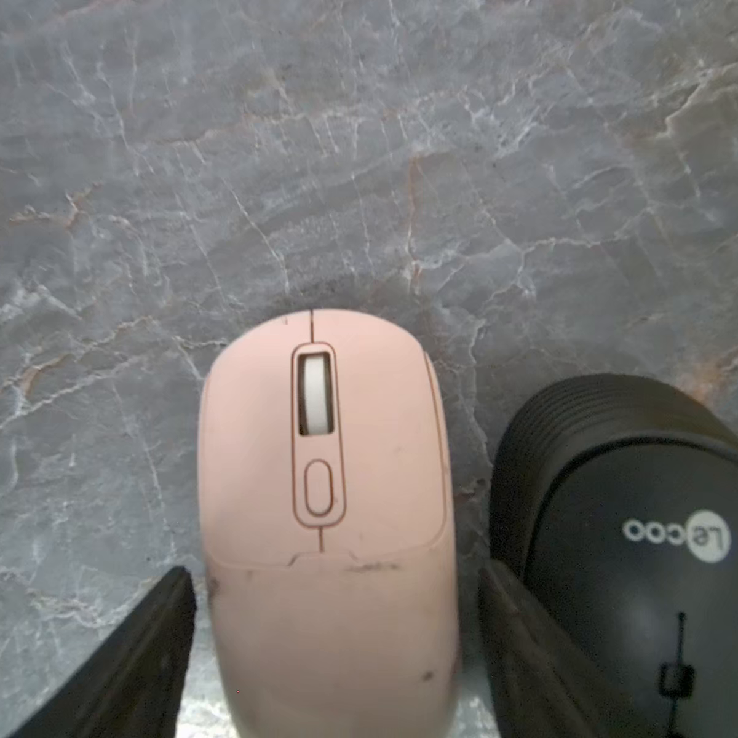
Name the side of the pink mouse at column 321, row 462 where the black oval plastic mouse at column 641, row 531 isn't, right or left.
left

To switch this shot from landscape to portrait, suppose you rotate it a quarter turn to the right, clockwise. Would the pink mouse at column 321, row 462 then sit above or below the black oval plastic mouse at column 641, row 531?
above

